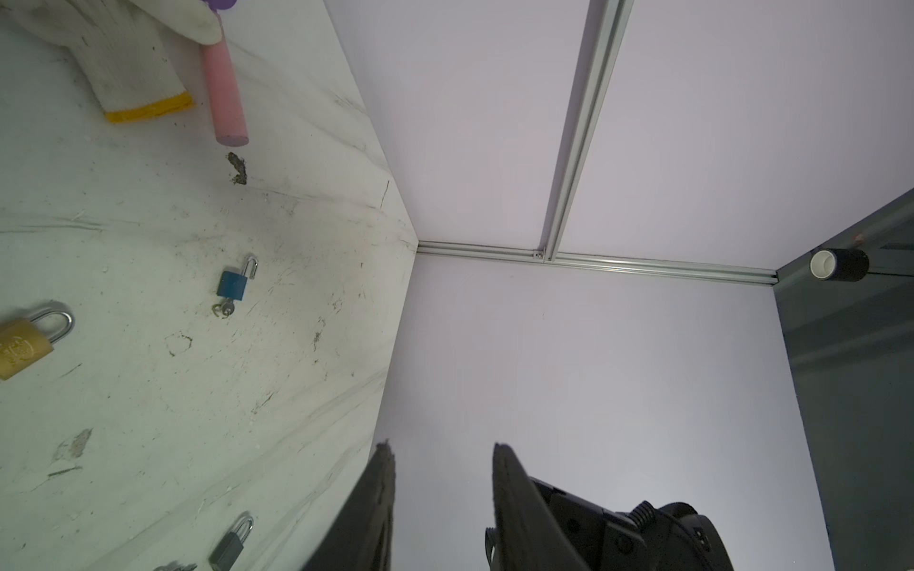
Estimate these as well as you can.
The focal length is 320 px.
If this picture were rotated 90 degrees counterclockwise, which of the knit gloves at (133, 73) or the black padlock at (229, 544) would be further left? the knit gloves
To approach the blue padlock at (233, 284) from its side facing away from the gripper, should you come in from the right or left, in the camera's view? left
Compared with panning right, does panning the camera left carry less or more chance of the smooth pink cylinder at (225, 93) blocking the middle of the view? more
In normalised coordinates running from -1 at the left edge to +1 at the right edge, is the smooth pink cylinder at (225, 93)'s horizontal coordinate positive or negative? negative
